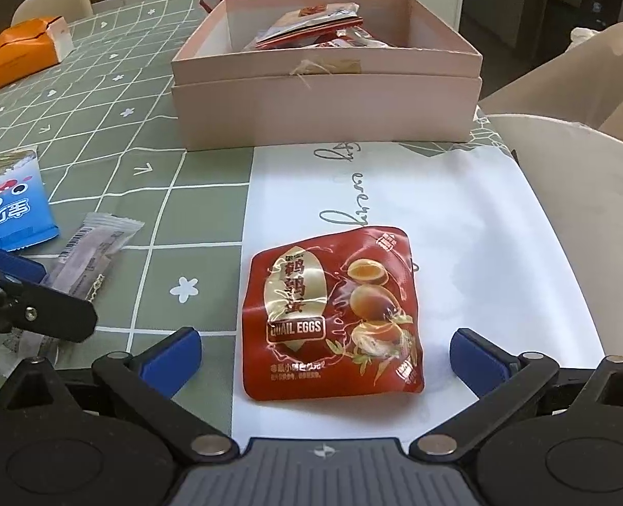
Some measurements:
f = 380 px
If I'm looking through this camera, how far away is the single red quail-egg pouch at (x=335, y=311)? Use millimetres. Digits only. 147
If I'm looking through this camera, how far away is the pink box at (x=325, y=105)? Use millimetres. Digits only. 228
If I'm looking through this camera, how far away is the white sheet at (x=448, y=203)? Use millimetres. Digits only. 207
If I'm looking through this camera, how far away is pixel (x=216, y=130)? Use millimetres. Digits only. 238
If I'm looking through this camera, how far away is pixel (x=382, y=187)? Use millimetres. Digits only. 217
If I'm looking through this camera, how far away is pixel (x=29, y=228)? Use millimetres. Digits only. 189
